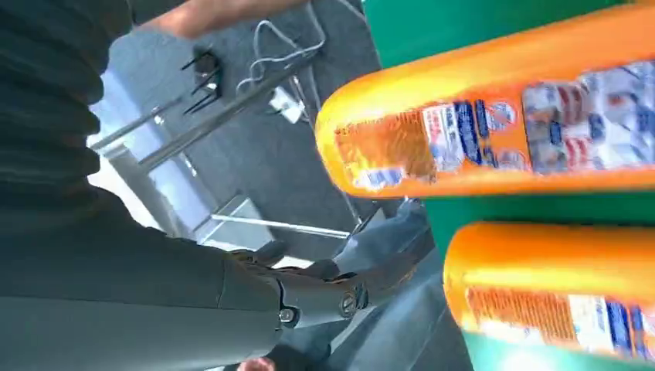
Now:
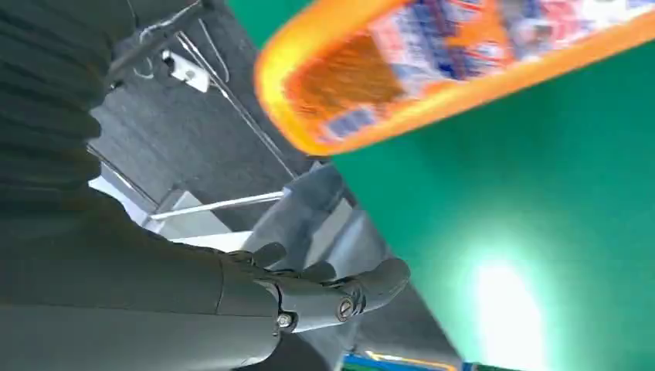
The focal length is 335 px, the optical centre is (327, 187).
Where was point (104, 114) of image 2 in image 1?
[197, 117]
